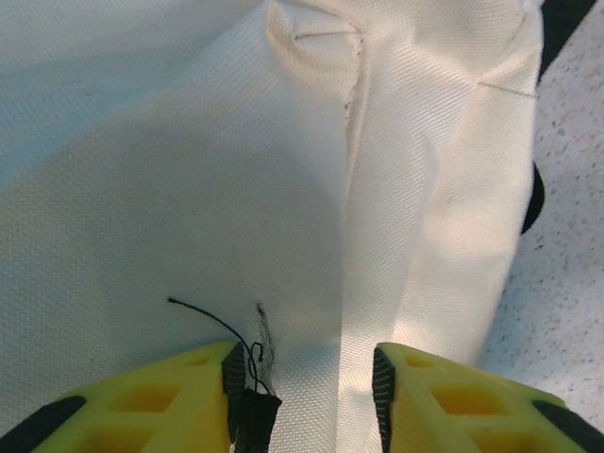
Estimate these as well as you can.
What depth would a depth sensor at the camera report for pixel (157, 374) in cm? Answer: The camera is 7 centimetres from pixel (157, 374).
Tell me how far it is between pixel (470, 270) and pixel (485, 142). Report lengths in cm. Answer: Around 7 centimetres.
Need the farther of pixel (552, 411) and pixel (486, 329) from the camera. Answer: Looks like pixel (486, 329).
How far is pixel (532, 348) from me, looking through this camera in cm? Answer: Maybe 21 centimetres.
